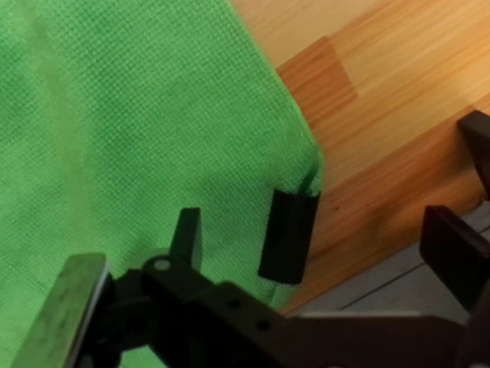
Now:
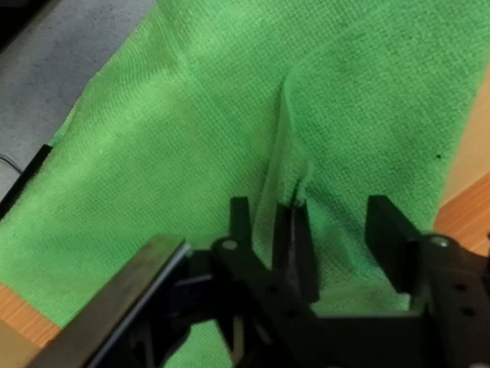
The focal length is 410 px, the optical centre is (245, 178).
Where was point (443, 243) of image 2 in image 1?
on the gripper
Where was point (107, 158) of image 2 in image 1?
out of view
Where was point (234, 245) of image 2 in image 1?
on the gripper
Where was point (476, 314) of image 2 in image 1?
on the gripper
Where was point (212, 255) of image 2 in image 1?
on the gripper
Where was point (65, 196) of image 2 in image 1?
out of view
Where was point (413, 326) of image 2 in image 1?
on the gripper
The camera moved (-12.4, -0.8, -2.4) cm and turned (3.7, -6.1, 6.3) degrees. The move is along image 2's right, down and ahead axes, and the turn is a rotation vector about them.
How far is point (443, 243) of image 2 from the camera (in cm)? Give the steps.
In image 1: it moves with the camera, so can't triangulate
Depth by eye ≈ 12.5 cm
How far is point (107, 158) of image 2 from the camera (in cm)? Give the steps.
In image 1: out of view, so can't triangulate
Depth by eye ≈ 20.8 cm
